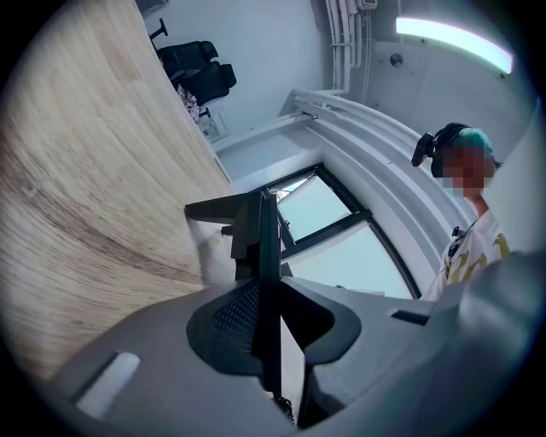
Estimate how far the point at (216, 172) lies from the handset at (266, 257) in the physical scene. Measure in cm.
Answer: 34.3 cm
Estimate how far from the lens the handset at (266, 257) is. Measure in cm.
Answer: 9.9 cm
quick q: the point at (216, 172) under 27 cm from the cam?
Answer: Nope
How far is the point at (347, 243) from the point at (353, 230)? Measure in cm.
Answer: 15.4 cm
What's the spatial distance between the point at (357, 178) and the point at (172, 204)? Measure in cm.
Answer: 149.6 cm
